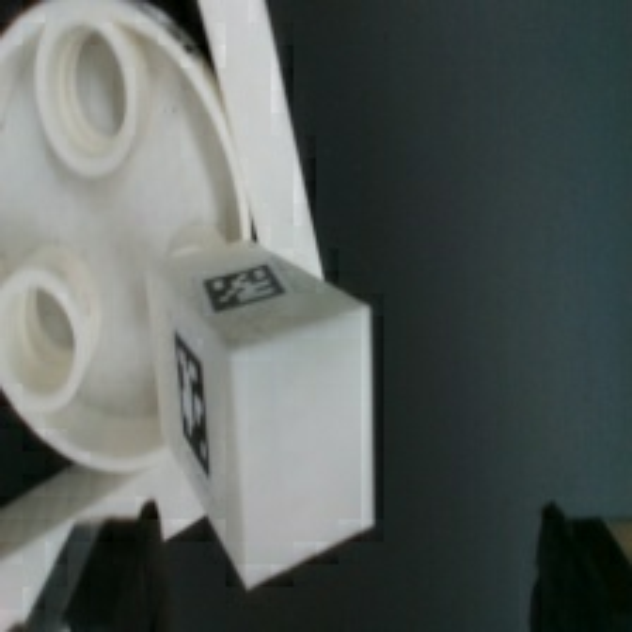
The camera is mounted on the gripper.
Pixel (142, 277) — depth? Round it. I'd estimate 7 inches.
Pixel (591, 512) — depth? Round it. I'd estimate 10 inches.
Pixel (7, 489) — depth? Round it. I'd estimate 8 inches.
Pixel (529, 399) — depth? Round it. I'd estimate 9 inches.
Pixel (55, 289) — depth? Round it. I'd estimate 6 inches.
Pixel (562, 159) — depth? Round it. I'd estimate 8 inches.
